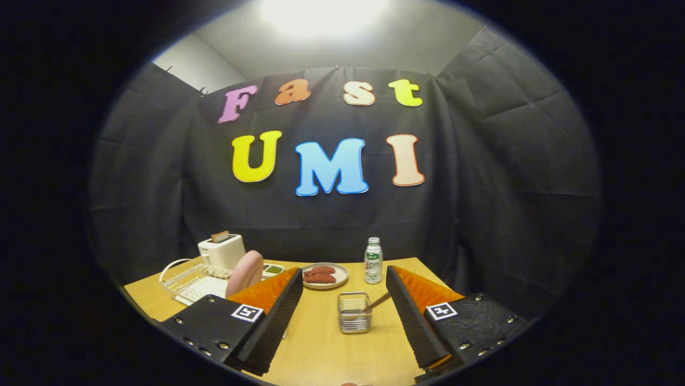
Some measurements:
i need the depth for the spot at pixel (460, 261)
Answer in inches. Round it.
30
For the log: distance between the spot at pixel (421, 266) and the spot at pixel (252, 162) (inches)? Round it.
40
what's the real distance the spot at pixel (306, 170) to the spot at pixel (460, 261)
Answer in inches. Round it.
39
Can you measure the spot at pixel (363, 214) to the spot at pixel (327, 150) (inches)? Round it.
16
Is it the spot at pixel (421, 266) or the spot at pixel (363, 214) that's farther from the camera?
spot at pixel (363, 214)
Tell me the distance from the camera to the spot at pixel (252, 162). Answer in inches. Round it.
32
From this vantage point, how far off is the spot at pixel (405, 215) (inches)? Round it.
33
